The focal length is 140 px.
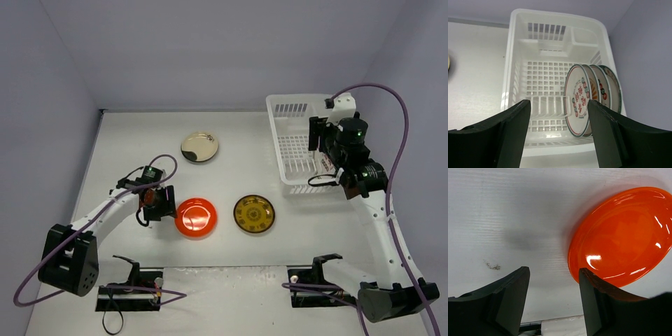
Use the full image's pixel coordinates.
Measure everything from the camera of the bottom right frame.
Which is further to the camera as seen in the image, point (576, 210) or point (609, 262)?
point (609, 262)

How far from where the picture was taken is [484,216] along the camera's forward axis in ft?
0.43

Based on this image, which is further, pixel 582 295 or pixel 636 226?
pixel 636 226

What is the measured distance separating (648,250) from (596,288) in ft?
0.51

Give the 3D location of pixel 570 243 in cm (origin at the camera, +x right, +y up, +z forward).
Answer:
(1.4, 1.3, 16.9)

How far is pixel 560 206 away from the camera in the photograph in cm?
14.2

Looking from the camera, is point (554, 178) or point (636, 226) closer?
point (554, 178)

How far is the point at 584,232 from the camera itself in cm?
15.9

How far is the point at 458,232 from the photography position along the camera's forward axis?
0.14 metres

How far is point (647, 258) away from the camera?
0.20 meters

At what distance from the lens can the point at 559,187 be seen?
0.431 ft

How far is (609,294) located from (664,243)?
0.560 ft

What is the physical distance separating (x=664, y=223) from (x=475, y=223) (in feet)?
0.72

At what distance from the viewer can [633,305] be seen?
0.04 m

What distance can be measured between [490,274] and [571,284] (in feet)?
0.39

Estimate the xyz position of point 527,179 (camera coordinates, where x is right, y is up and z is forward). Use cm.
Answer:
(-2.8, 6.7, 12.2)

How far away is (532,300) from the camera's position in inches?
8.70
